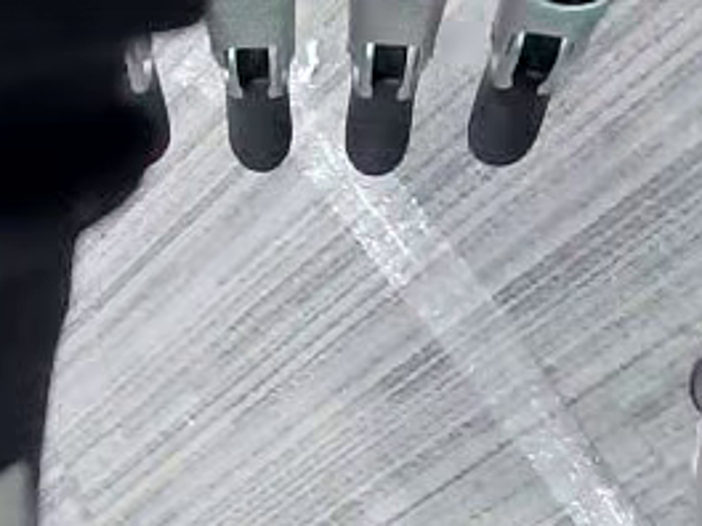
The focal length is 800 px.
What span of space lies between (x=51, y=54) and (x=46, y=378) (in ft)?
0.101

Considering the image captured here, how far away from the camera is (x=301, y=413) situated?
2.160ft

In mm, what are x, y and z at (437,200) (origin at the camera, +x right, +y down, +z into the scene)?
(64, -47, 634)

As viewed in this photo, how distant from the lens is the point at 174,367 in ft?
2.285

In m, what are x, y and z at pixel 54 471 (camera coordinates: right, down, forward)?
(-0.283, 0.200, 0.733)

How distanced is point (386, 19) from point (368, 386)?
51.5 cm

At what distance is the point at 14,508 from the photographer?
70 millimetres

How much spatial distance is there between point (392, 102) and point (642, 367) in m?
0.465

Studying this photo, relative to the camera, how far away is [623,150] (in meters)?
0.596

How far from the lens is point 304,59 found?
669 mm

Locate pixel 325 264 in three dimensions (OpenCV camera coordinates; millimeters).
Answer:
(-22, 1, 659)

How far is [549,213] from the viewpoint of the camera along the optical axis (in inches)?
23.97

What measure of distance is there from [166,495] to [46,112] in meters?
0.689

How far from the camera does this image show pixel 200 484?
0.684 metres

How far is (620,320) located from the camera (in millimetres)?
592

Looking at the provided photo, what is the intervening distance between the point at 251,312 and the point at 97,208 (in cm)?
61.9

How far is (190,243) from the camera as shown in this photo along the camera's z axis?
0.697 meters
